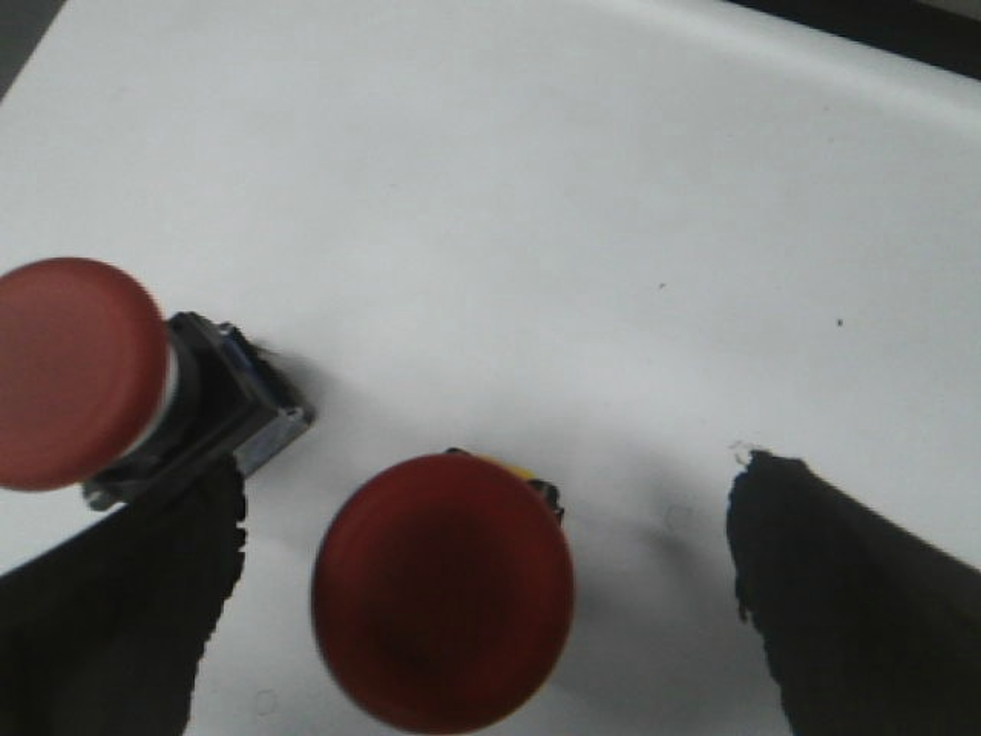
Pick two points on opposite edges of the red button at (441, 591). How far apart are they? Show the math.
Physical size ≈ 3.9 cm
Endpoints: (311, 591), (574, 591)
Size in pixels = 574 − 311 = 263 px
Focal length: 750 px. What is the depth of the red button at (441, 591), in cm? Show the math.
Distance from the camera = focal length × physical size / size in pixels = 750 × 3.9 / 263 = 11.1 cm
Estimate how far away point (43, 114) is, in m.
0.222
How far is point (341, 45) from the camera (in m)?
0.222
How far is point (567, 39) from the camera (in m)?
0.217
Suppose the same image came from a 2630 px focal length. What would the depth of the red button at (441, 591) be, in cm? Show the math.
Distance from the camera = focal length × physical size / size in pixels = 2630 × 3.9 / 263 = 39.0 cm
